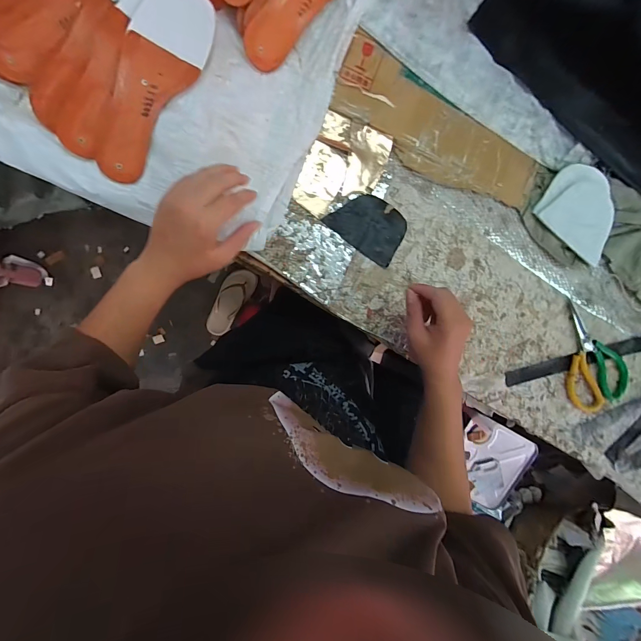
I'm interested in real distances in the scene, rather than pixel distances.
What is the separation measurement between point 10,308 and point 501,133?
144.3 centimetres

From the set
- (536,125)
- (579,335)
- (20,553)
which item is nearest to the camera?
(20,553)

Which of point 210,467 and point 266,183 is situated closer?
point 210,467

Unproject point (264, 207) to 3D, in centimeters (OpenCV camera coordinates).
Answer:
(-7.5, -15.2, 44.1)

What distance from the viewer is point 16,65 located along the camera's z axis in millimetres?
384

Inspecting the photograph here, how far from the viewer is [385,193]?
1.567 ft

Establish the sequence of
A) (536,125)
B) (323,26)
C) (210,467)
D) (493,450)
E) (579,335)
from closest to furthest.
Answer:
(210,467), (323,26), (536,125), (579,335), (493,450)

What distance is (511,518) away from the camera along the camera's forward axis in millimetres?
1055

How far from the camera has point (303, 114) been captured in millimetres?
443

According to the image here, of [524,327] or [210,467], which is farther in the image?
[524,327]

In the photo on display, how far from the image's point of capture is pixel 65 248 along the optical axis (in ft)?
3.570

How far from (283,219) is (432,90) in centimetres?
28.0

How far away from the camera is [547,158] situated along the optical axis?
0.496 metres

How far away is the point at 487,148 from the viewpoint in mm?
487

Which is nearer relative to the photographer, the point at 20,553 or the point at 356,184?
the point at 20,553

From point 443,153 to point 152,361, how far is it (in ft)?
3.575

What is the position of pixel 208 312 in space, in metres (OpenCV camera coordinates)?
(-0.395, -0.027, 1.148)

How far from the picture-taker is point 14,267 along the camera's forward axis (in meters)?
0.949

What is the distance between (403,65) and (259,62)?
0.650 ft

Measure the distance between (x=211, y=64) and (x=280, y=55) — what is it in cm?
9.0

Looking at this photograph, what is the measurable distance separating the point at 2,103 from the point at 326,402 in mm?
541

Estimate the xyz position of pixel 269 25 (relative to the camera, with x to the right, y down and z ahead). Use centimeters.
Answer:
(-6.4, -37.0, 41.1)

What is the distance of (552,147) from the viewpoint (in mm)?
495
